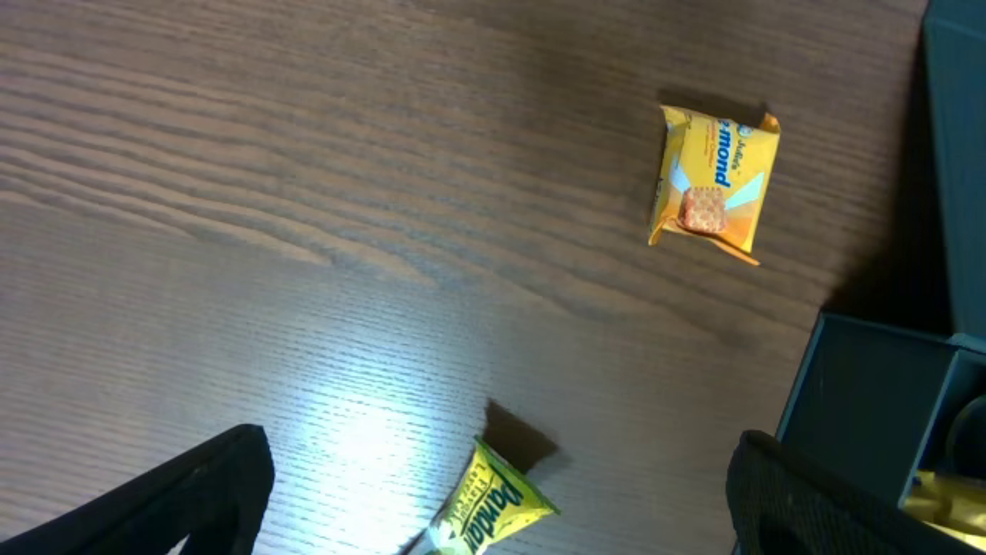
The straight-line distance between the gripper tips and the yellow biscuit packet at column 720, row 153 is 0.207 meters.
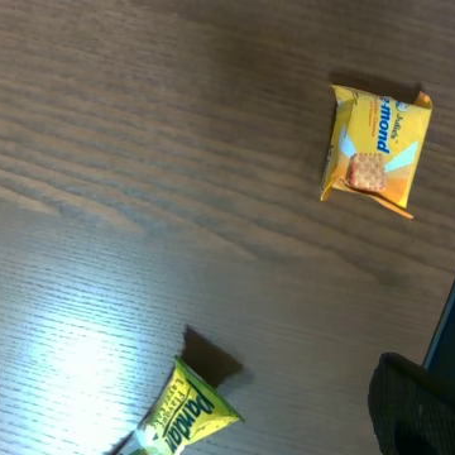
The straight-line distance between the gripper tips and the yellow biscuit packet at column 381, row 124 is 0.210 meters.
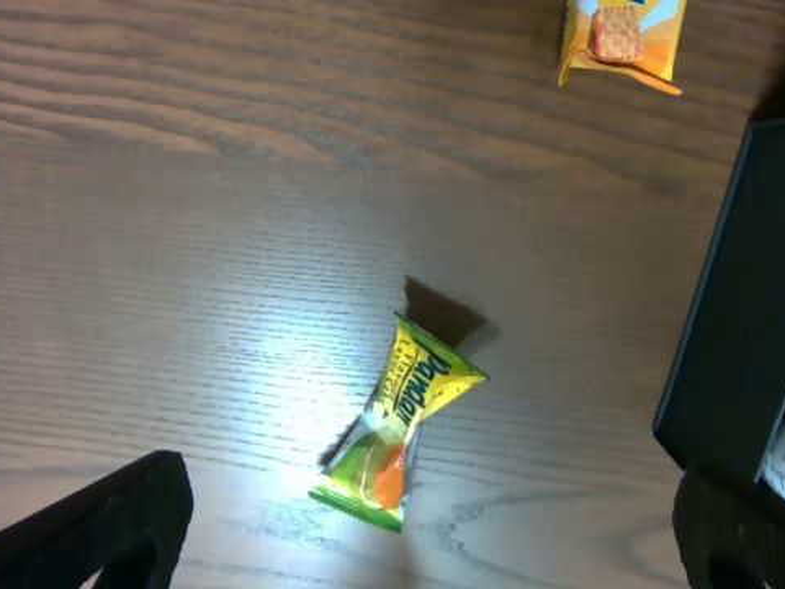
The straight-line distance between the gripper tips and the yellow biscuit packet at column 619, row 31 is 0.219 meters.
